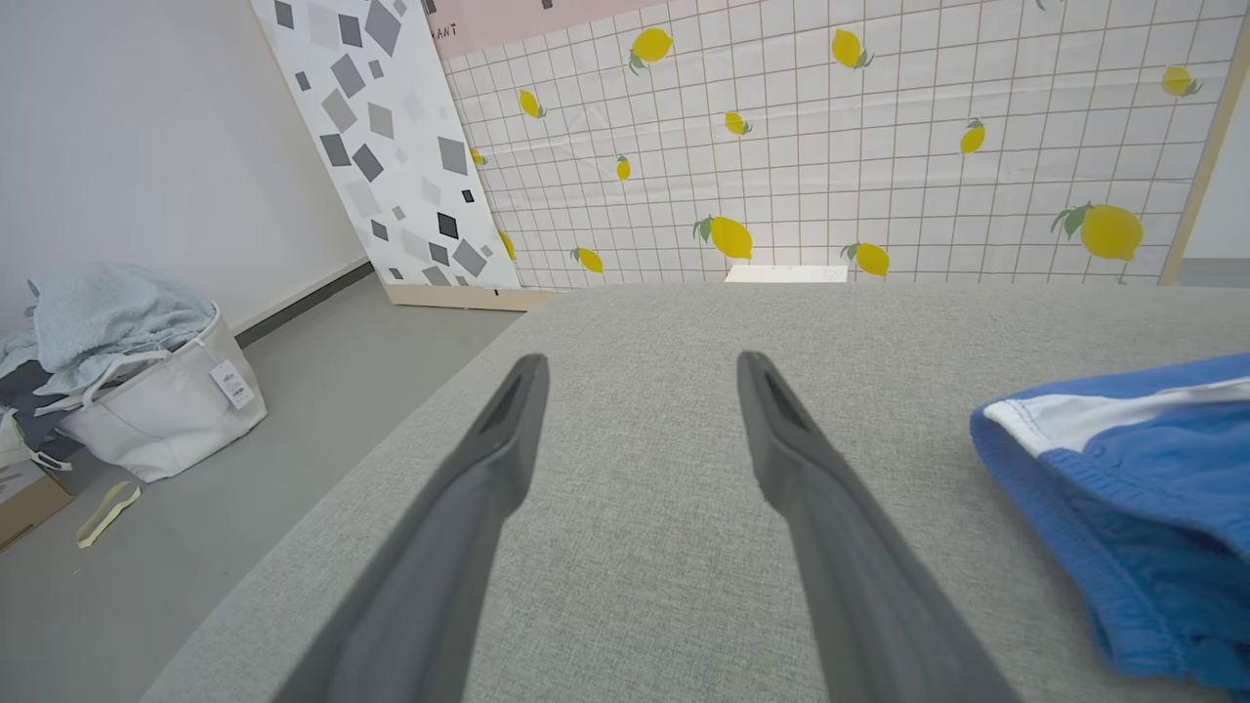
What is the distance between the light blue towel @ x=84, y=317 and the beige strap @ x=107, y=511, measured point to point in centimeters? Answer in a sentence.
They're about 42.1 cm apart.

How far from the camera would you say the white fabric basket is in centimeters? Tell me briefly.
Maybe 100.8 cm.

